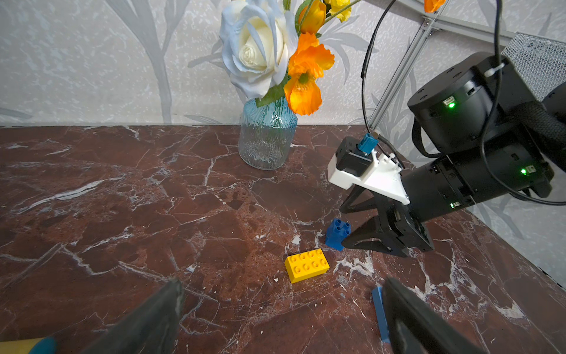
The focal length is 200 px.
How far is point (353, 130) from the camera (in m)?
0.776
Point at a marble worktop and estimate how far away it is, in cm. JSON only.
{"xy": [123, 214], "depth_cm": 31.0}
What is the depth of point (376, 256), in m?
0.380
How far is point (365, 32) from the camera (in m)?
0.628
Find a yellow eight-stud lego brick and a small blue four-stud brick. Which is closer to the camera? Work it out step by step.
Yellow eight-stud lego brick: at (307, 264), depth ~ 30.8 cm
Small blue four-stud brick: at (336, 233), depth ~ 34.5 cm
Depths: 30.8 < 34.5
Answer: yellow eight-stud lego brick
